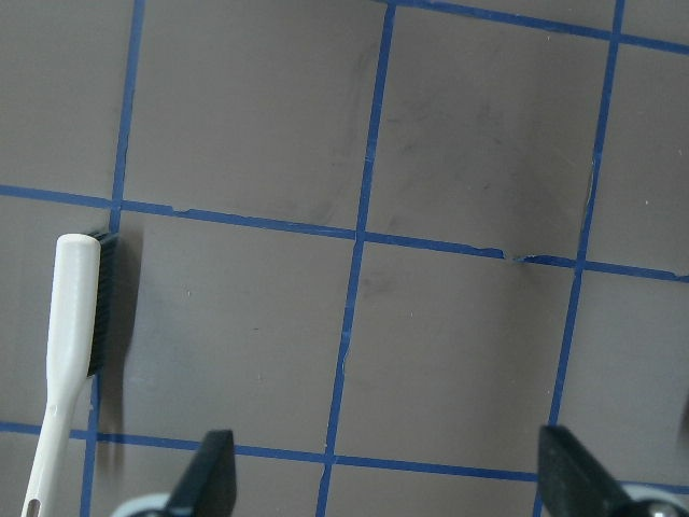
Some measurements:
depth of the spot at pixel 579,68 51.5 centimeters
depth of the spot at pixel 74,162 48.6 centimeters
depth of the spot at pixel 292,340 51.6 centimeters
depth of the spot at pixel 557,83 51.4 centimeters
